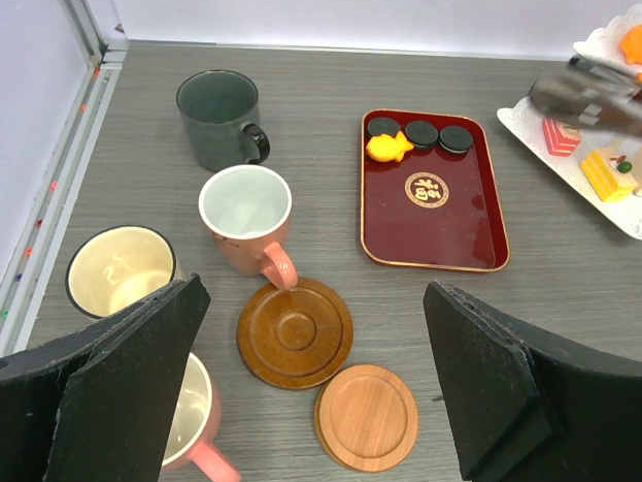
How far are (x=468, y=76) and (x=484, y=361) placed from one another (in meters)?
0.64

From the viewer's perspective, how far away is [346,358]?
39.0 centimetres

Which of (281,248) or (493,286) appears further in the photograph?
(493,286)

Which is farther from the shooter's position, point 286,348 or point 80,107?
point 80,107

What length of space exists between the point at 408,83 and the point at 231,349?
467mm

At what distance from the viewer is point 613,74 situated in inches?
16.94

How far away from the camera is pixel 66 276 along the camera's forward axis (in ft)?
1.06

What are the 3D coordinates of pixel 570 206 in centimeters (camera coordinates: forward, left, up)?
(50.9, -31.7, 4.3)

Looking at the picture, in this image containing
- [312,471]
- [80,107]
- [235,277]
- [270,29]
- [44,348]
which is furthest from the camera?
[270,29]

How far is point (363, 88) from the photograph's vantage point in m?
0.60

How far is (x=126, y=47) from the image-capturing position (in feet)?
2.08

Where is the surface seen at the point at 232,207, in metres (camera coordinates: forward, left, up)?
(0.403, 0.088, 0.033)

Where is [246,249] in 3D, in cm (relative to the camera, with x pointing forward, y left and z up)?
(35.5, 6.5, -0.7)

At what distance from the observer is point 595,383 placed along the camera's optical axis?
60mm

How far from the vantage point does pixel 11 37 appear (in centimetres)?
47.3

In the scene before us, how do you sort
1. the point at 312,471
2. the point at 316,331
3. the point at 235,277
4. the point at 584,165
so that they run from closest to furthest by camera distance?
the point at 312,471 < the point at 316,331 < the point at 235,277 < the point at 584,165

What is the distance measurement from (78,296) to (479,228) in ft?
1.37

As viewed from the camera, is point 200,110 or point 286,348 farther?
point 200,110

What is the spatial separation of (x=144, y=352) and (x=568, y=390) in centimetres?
9.4

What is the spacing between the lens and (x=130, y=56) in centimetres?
60.7

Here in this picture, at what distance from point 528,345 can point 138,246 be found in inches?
13.93

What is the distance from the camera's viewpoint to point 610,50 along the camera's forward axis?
45.7cm

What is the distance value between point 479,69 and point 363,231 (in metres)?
0.39
